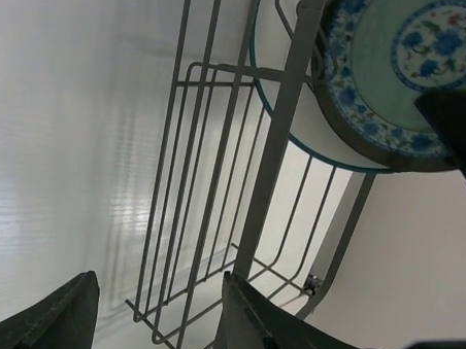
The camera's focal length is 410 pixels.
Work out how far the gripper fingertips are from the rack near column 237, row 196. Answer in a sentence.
Distance from the claw tips to the rack is estimated at 11.8 inches.
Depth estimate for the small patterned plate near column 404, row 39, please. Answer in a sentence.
Looking through the camera, the small patterned plate is about 10.1 inches away.
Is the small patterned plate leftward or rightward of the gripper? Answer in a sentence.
To center on the small patterned plate, the arm must translate right.
